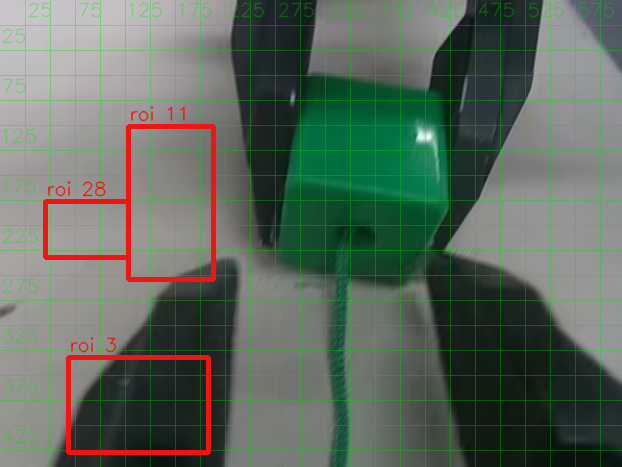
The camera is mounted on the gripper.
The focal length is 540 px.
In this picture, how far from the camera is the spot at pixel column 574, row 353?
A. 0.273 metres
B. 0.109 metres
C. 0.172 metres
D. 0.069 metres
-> D. 0.069 metres
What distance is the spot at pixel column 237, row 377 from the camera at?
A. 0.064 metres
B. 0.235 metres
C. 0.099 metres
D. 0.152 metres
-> C. 0.099 metres
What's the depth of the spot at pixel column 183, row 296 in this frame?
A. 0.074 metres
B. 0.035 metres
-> A. 0.074 metres
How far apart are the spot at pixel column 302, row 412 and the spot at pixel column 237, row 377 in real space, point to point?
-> 0.013 metres.
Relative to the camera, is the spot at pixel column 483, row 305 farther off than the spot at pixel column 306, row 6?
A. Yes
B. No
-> B. No
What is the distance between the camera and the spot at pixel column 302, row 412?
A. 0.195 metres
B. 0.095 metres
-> B. 0.095 metres
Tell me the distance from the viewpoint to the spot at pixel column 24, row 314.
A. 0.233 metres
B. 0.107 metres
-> B. 0.107 metres
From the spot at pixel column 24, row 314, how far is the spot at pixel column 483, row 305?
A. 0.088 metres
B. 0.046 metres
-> A. 0.088 metres
